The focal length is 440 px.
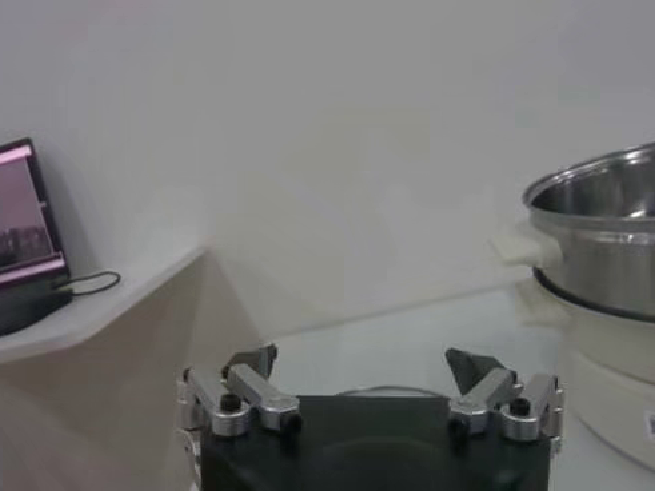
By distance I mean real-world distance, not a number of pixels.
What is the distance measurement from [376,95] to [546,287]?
43.3cm

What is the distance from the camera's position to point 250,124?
732mm

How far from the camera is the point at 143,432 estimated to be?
90.4 cm

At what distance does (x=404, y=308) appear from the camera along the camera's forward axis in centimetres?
76.1

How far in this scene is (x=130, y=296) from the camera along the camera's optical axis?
57.6 centimetres

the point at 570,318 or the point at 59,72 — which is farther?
the point at 59,72

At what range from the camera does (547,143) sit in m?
0.672

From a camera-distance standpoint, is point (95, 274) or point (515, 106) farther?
point (95, 274)

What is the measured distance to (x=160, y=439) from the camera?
903 mm

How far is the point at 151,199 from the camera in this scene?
78.8cm

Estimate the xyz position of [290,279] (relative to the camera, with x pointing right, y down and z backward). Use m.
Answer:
(-0.065, 0.060, -0.785)

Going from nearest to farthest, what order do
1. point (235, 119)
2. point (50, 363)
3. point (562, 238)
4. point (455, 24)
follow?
point (562, 238) → point (455, 24) → point (235, 119) → point (50, 363)

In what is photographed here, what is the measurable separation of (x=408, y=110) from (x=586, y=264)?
17.40 inches

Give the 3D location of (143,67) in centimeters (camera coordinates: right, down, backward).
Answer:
(-30.4, -29.4, -73.6)

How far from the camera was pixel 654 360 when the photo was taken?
302mm

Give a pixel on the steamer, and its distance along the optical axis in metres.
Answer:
[651,227], 0.268 metres

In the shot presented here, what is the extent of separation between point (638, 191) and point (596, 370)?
0.220 metres

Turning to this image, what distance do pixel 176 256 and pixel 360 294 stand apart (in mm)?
316
